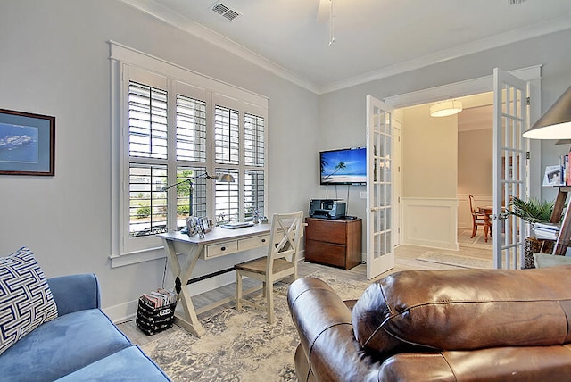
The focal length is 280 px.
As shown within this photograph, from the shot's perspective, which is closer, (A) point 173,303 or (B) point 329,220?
(A) point 173,303

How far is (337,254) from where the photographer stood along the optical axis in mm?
3988

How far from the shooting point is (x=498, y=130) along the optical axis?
2.59 meters

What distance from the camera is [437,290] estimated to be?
65 cm

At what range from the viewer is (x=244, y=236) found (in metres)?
2.55

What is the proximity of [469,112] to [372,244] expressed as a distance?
195 inches

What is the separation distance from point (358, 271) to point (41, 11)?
4.10 m

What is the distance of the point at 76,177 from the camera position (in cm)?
220

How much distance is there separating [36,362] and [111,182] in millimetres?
1513

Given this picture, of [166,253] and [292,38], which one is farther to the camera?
[292,38]

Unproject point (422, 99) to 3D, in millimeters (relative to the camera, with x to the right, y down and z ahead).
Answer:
(1826, -1219, 3756)

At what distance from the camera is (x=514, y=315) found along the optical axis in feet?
2.07

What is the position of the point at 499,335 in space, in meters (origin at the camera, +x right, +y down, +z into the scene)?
(0.47, 0.32, 0.62)

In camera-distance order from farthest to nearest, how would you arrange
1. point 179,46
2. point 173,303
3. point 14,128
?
point 179,46, point 173,303, point 14,128

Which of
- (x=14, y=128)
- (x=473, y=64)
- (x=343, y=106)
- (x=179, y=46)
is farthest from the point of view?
(x=343, y=106)

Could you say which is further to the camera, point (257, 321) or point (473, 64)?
point (473, 64)

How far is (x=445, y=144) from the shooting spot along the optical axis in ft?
17.6

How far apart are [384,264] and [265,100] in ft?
9.05

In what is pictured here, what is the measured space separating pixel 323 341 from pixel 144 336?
1.89 metres

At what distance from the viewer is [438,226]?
5.40 m

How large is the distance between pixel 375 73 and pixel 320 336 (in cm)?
407

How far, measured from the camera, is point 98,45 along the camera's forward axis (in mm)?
2301

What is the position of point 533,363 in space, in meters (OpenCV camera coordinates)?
(0.53, 0.37, 0.60)
